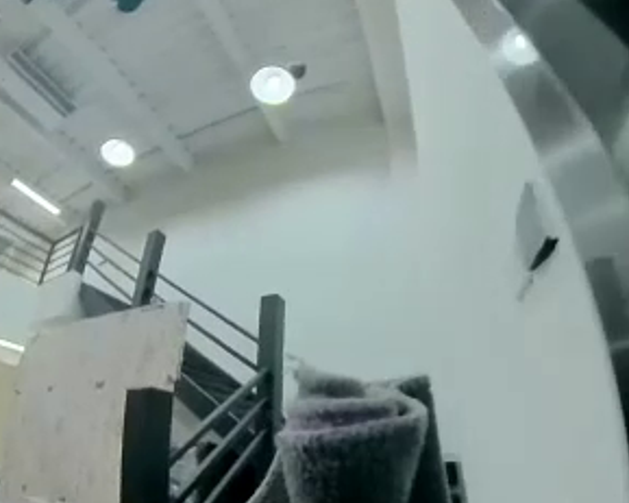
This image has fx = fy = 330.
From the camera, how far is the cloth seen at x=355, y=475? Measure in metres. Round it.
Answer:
0.06 metres
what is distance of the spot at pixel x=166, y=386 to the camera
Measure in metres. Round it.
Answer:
1.46 metres
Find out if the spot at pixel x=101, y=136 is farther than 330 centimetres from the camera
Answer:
yes
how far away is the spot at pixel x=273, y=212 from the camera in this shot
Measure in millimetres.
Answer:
4333 millimetres
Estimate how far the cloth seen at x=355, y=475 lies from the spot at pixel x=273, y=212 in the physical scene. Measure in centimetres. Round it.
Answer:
434 centimetres
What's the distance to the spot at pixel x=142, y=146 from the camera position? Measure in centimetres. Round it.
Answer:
507 centimetres
